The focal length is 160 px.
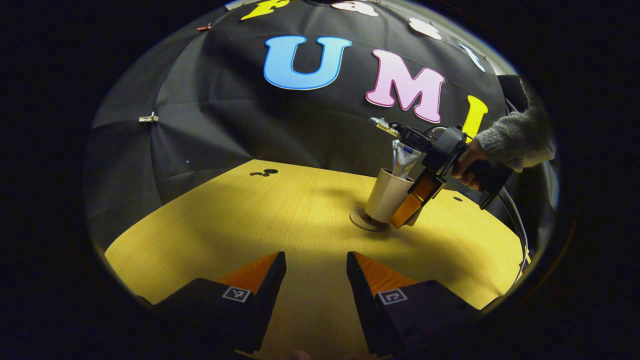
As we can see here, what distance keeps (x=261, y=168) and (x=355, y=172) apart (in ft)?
1.36

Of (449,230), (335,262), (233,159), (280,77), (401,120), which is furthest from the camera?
(233,159)

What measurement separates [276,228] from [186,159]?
1.989 ft

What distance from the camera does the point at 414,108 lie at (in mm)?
507

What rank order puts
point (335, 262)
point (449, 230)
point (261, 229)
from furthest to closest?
1. point (449, 230)
2. point (261, 229)
3. point (335, 262)

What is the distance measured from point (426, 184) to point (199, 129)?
79.6 cm

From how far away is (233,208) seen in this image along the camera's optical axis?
0.987 feet

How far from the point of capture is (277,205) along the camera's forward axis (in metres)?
0.35

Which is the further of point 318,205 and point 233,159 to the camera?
point 233,159

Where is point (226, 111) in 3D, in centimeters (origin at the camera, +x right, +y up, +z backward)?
(-38.6, 33.8, -51.9)

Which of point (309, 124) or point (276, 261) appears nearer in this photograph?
point (276, 261)

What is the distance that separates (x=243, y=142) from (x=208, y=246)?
55.9cm

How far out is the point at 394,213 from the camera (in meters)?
0.28

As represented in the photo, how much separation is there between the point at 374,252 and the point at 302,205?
201 mm

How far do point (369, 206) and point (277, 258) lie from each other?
23.9 cm

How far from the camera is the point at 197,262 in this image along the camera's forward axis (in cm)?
14.5

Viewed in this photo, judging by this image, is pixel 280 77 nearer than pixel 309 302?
No

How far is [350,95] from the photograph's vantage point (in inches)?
20.05

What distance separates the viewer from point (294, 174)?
0.58 meters

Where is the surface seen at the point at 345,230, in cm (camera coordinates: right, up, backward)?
(5.0, -10.2, -28.8)

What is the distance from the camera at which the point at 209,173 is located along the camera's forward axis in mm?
615

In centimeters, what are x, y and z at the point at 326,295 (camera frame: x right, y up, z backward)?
(0.8, -15.1, -14.6)

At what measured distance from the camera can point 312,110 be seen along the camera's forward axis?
0.56 metres
